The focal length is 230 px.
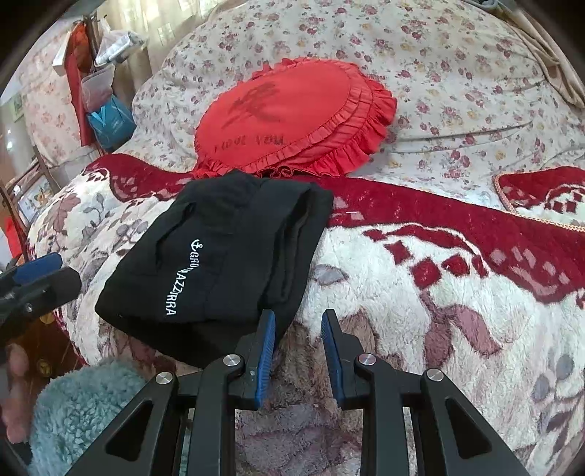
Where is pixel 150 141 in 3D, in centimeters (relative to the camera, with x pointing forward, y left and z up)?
(58.1, 49.2, 40.1)

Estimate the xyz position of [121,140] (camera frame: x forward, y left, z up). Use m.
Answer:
(0.773, 0.874, 0.599)

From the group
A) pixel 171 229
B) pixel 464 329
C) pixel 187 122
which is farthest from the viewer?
pixel 187 122

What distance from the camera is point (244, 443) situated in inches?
4.21

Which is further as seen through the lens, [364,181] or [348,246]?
[364,181]

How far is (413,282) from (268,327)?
119 mm

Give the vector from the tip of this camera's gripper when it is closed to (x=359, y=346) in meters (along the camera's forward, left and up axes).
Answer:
(-0.039, -0.027, -0.001)

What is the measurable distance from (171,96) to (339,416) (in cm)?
90.9

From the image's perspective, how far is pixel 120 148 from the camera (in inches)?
26.09

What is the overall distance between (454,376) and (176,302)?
7.42 inches

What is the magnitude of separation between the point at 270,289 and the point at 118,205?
535 mm

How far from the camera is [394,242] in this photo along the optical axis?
187mm

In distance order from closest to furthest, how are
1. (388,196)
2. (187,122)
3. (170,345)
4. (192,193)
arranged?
1. (170,345)
2. (192,193)
3. (388,196)
4. (187,122)

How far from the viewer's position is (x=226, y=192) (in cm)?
19.1

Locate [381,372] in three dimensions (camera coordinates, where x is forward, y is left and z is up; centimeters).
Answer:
(7.1, -3.2, -4.1)

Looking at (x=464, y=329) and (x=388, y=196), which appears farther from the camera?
(x=388, y=196)

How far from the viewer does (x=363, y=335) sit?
14.0 centimetres

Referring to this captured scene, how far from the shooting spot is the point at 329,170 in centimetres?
32.0

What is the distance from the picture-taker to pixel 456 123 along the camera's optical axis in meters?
0.312

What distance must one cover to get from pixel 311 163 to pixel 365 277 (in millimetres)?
232

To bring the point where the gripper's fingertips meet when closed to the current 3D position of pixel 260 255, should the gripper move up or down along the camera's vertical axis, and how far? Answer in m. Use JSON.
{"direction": "up", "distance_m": 0.039}

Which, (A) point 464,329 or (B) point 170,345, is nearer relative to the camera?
(A) point 464,329

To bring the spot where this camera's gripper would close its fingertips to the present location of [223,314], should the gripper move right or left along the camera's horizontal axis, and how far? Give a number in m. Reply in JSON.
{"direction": "left", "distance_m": 0.045}

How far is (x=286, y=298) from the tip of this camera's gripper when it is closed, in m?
0.019

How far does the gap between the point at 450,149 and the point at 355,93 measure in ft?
0.743

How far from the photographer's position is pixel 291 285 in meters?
0.151

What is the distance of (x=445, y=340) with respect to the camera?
121mm
